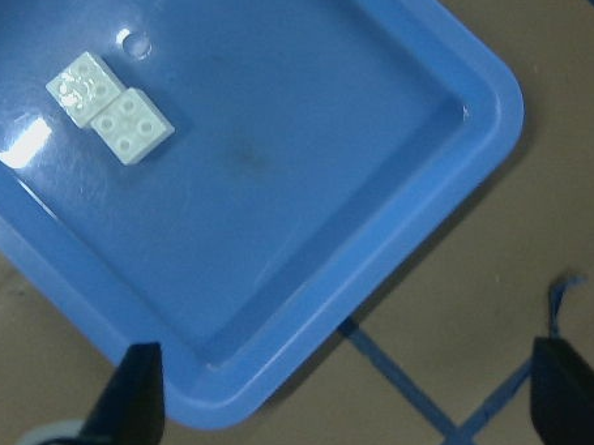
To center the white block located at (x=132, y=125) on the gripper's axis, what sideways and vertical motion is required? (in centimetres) Left by 10.7 centimetres, then up by 4.3 centimetres
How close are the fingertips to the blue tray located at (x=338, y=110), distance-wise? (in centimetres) About 21.1 centimetres
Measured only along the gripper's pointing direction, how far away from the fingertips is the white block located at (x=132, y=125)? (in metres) About 0.190 metres
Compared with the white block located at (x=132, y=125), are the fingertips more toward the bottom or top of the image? Bottom
